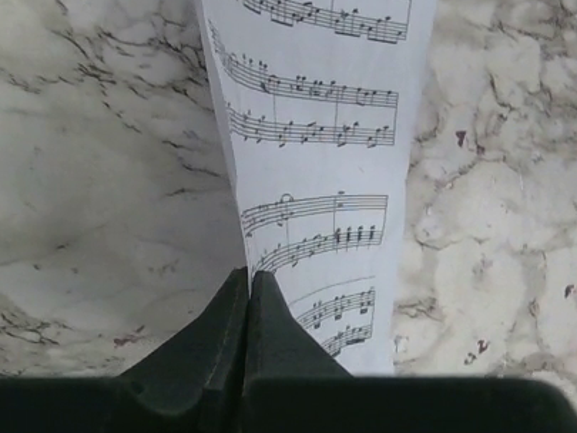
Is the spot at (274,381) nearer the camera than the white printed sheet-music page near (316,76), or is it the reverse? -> spot at (274,381)
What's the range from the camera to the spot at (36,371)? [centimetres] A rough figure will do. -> 23
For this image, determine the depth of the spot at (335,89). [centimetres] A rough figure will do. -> 25
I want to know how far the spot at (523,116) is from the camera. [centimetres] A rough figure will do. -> 32
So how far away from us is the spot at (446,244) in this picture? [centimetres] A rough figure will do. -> 32
